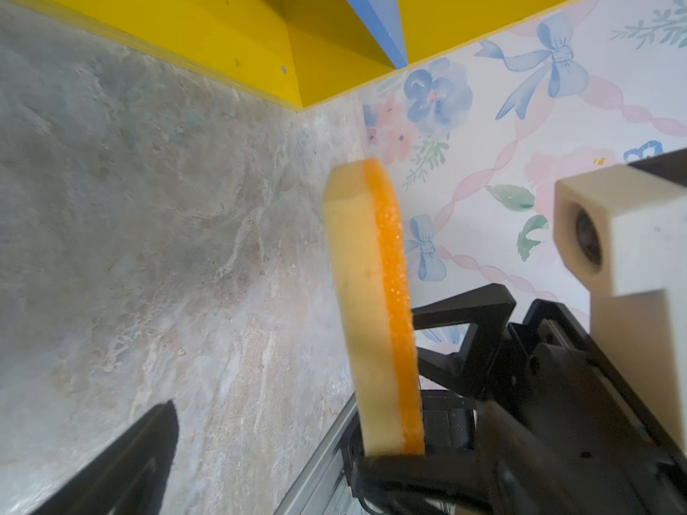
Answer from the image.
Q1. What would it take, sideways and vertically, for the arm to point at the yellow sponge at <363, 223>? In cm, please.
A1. 1.1 to the right, then 5.3 up

